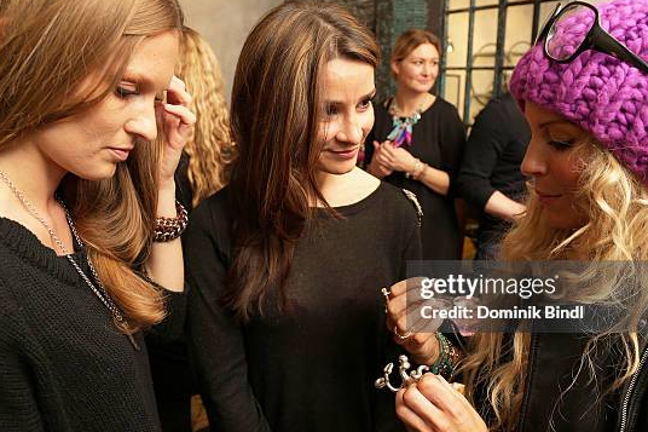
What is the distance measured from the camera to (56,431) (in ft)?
2.53

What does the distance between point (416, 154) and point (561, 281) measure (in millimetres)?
1564

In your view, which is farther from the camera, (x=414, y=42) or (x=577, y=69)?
(x=414, y=42)

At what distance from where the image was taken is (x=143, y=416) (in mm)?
895

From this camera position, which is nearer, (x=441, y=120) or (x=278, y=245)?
(x=278, y=245)

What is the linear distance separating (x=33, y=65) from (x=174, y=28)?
220 millimetres

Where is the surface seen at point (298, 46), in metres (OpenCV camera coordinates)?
(-0.05, -0.33, 1.01)

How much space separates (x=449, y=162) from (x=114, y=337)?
188 centimetres

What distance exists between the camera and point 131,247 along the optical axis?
102 centimetres

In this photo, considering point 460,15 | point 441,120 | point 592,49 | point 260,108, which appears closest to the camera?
point 592,49

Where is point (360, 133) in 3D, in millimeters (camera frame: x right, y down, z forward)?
(77, -172, 1086)

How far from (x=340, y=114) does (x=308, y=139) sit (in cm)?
9

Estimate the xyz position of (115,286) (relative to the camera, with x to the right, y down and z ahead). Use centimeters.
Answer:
(-37, 12, 94)

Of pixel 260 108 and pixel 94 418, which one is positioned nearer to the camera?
pixel 94 418

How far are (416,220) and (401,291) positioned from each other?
0.27 metres

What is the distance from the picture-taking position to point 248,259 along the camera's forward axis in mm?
1102

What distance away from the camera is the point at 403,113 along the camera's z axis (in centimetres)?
250

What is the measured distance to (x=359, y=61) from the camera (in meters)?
1.06

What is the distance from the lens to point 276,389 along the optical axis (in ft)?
3.77

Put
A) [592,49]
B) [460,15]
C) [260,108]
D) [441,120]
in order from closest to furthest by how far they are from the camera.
[592,49]
[260,108]
[441,120]
[460,15]

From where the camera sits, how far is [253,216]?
1.11 metres

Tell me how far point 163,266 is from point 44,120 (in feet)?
1.38

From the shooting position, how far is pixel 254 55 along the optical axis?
1.05 meters
